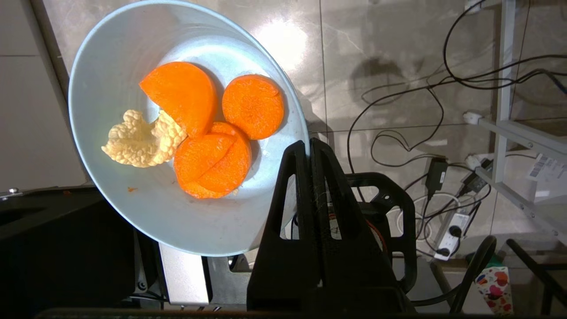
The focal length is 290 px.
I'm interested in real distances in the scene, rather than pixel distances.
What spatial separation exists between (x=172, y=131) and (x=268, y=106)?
5.2cm

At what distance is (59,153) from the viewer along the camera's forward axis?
1.036m

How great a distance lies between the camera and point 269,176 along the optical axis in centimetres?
16.8

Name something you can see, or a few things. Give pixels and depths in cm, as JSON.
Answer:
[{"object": "dish", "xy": [133, 89], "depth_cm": 14.8}]

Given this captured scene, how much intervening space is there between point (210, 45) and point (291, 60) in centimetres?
87.8

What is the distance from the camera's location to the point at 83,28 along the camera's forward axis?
103.1 cm

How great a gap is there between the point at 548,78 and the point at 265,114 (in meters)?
1.161

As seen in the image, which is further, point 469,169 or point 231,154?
point 469,169

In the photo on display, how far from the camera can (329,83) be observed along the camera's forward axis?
98.3 cm

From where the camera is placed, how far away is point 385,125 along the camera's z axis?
3.307ft

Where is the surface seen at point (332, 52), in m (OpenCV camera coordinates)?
(0.152, -0.359, 0.948)

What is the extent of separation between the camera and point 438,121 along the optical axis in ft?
3.213

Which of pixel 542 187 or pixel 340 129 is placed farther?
pixel 340 129

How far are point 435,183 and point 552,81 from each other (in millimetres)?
469

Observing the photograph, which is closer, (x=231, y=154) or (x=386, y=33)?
(x=231, y=154)

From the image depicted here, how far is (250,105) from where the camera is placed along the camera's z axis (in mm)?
142

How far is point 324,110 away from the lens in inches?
39.96

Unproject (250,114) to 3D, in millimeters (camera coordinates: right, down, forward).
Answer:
(-18, -23, 145)
